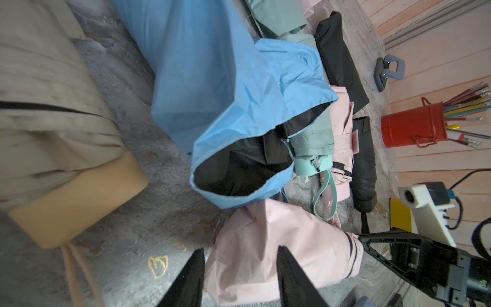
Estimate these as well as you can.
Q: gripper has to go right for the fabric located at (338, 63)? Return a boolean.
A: true
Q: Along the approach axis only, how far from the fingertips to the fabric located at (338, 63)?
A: 269 mm
